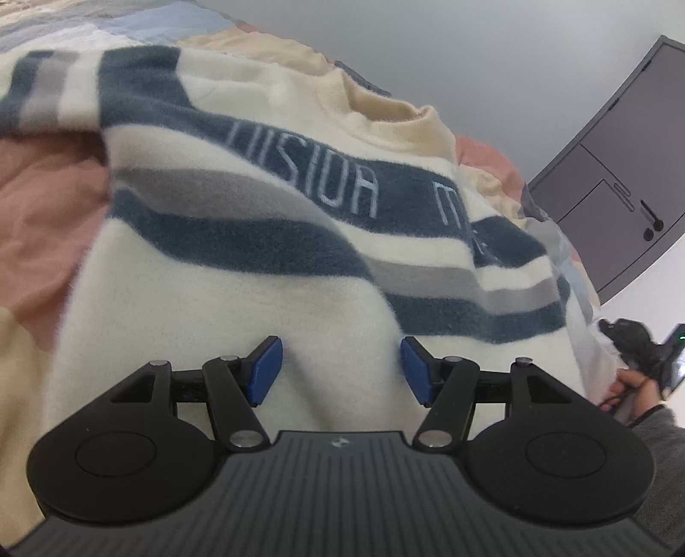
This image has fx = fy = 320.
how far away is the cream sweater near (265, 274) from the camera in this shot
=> 17.1 cm
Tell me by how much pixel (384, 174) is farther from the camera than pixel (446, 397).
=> 20.5 cm
